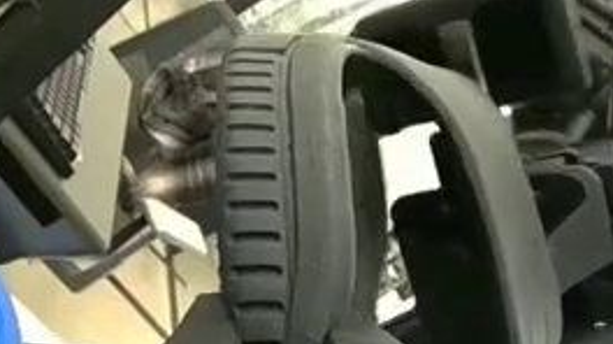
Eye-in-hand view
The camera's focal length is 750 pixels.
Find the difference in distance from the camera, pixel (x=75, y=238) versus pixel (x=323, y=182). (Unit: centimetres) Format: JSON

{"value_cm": 74.2}

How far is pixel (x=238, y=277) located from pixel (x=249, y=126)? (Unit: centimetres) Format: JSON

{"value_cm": 2.6}

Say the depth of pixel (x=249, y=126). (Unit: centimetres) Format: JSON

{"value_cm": 11.6}

